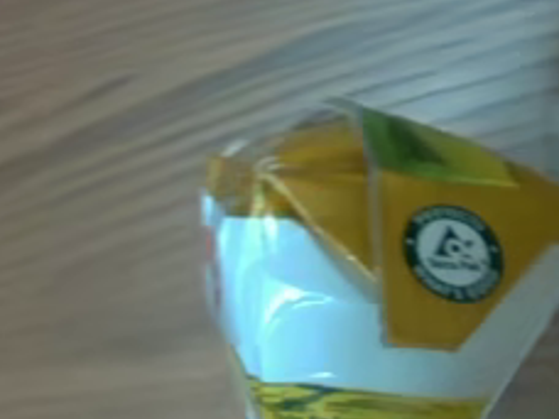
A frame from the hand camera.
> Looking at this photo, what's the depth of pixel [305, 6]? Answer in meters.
0.330m
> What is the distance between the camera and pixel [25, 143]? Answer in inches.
14.3in
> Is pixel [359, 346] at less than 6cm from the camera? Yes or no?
No
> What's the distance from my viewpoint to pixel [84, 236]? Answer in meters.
0.359m
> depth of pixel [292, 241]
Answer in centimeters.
7.9cm
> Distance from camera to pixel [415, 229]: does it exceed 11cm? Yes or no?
No
